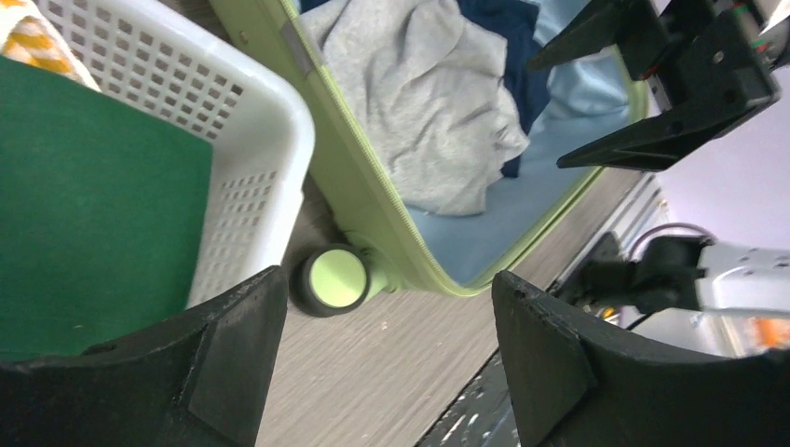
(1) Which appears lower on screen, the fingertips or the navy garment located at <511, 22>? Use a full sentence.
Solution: The fingertips are lower in the photo.
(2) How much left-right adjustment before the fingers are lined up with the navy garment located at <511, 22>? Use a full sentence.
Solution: The lateral move that lines the hand up with the navy garment located at <511, 22> is 14.1 cm right.
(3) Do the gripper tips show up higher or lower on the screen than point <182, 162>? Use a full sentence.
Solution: In the picture, the gripper tips appear lower than point <182, 162>.
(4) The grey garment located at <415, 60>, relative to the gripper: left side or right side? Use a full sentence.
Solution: To line up with the grey garment located at <415, 60>, the gripper must shift right.
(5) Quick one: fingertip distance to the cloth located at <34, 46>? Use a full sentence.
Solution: The cloth located at <34, 46> lies roughly 23.3 cm from the fingertips.
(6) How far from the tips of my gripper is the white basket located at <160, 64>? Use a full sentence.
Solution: The white basket is located 19.9 cm from the end effector's fingertips.
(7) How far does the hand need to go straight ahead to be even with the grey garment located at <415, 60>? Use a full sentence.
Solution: The gripper's remaining advance to be level with the grey garment located at <415, 60> is 26.2 cm.
